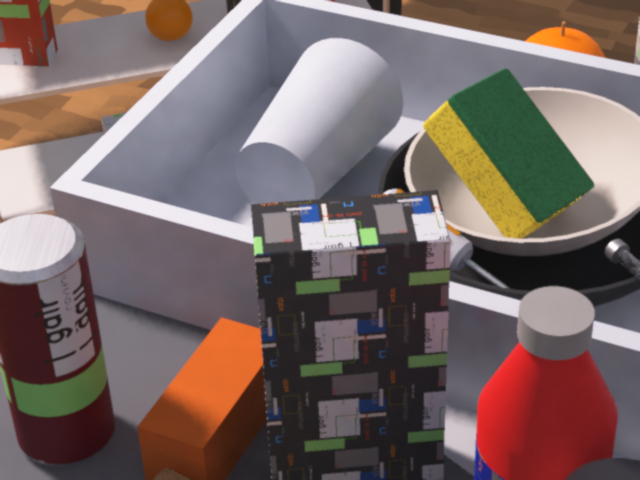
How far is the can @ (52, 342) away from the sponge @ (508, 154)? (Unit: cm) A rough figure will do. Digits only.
29
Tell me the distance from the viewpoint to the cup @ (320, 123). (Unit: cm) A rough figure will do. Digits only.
89
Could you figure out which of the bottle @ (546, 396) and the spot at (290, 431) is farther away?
spot at (290, 431)
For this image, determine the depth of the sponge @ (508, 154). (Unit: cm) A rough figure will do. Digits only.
84
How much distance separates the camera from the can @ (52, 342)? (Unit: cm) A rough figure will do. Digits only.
71
